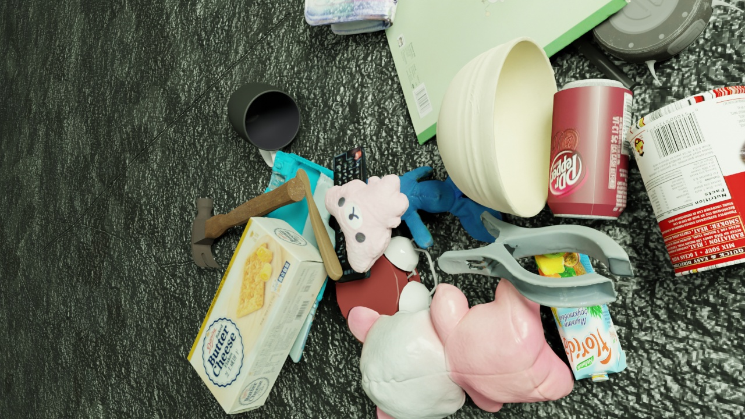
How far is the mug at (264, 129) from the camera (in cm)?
74.9
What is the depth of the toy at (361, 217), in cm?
54.2
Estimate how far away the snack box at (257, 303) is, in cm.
63.3
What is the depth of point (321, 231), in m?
0.61
